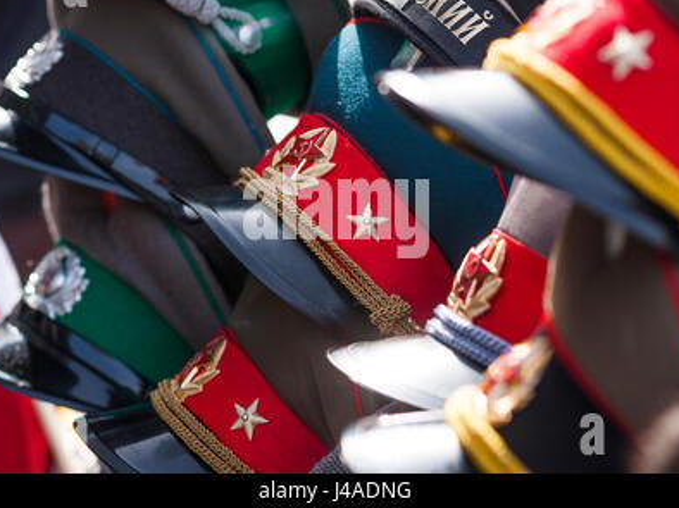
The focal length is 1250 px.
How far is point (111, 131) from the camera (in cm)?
82.7
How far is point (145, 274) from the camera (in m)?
0.833
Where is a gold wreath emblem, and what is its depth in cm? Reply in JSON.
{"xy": [514, 377], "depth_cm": 60.2}
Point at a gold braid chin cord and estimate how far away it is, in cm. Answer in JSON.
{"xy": [335, 259], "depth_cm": 73.7}
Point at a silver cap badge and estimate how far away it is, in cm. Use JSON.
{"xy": [56, 283], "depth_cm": 85.6}
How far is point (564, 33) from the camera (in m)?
0.561
